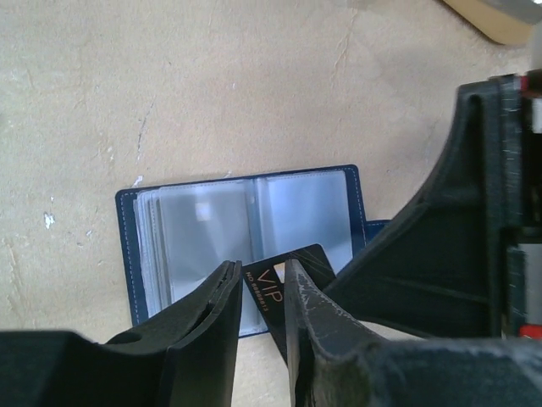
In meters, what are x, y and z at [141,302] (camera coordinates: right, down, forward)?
(-0.078, 0.060, 0.221)

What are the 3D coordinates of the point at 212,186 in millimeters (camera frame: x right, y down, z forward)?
(-35, -10, 222)

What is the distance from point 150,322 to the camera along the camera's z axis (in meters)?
0.084

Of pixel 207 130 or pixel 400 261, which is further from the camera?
pixel 207 130

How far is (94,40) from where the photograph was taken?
22.3 cm

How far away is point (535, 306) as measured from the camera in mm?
113

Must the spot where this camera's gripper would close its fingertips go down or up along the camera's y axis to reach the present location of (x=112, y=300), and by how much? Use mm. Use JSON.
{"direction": "down", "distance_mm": 32}

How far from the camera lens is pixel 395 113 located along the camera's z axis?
26.7cm

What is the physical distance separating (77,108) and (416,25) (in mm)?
246

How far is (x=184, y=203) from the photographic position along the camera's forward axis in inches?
8.51

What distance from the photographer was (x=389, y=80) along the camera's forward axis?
26.7cm

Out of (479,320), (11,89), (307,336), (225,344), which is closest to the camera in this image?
(307,336)

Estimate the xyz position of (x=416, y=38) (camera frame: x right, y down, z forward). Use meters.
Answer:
(0.111, -0.125, 0.273)

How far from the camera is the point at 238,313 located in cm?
13.2

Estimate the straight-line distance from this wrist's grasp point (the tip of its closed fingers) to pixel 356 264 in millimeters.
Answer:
46

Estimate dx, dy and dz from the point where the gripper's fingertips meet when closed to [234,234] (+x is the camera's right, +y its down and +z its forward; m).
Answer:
(-0.019, -0.008, 0.075)

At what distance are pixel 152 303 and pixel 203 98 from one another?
0.431ft

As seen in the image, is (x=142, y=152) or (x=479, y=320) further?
(x=142, y=152)

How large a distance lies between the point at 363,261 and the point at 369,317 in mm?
28

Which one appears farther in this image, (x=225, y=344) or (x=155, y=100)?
(x=155, y=100)

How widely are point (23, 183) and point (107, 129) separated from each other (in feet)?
0.183

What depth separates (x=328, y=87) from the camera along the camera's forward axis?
25.6cm

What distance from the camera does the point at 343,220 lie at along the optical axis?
0.239 meters

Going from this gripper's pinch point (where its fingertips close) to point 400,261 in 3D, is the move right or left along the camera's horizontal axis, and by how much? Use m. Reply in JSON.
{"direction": "right", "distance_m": 0.058}

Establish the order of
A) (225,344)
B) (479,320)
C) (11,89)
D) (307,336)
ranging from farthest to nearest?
(11,89) → (479,320) → (225,344) → (307,336)

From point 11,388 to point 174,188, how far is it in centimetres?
19.1
